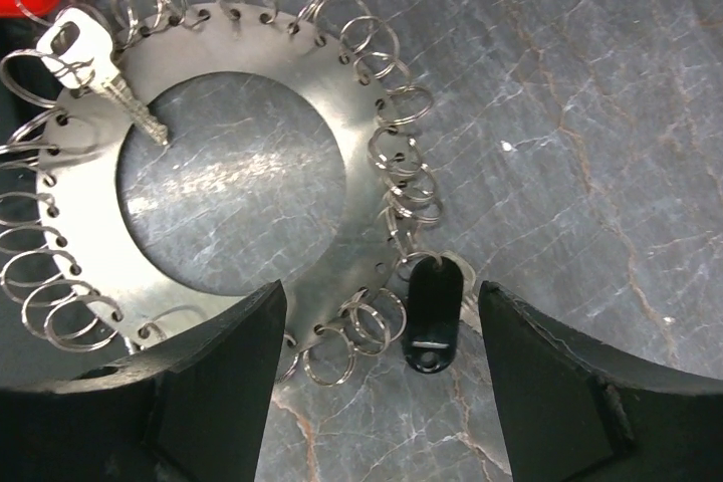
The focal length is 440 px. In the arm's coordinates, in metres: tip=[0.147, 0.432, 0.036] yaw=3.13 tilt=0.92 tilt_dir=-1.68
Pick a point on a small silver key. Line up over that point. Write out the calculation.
Small silver key: at (88, 52)
Spot straight below the gripper: (373, 285)
Error right in the image ~ -0.105 m
Error up in the image ~ 0.085 m
Image right, in the arm's axes = (cos(yaw), sin(yaw)) = (cos(3.13), sin(3.13)) = (-1.000, 0.012)
Image up, in the arm's axes = (-sin(yaw), cos(yaw)) = (-0.012, -1.000)
Move = error right * image right + error up * image up = -0.105 * (-1.000, 0.012) + 0.085 * (-0.012, -1.000) = (0.104, -0.086) m
Target = tip + move = (0.147, 0.432) + (0.104, -0.086) = (0.251, 0.346) m
Length of the move = sqrt(0.104**2 + (-0.086)**2) = 0.135 m
Already lined up (within 0.02 m)? 0.135 >= 0.02, so no
